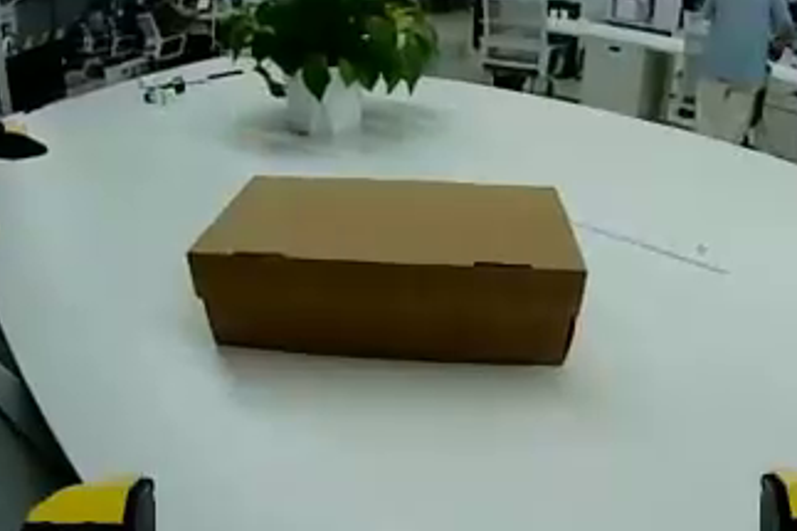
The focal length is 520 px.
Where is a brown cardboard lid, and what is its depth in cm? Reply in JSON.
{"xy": [381, 221], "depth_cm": 41.2}
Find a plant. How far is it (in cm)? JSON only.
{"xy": [363, 30], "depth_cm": 79.2}
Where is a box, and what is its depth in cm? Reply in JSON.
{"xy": [319, 265], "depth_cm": 36.1}
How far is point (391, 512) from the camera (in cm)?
28.7
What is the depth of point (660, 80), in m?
3.216
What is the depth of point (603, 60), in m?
3.083
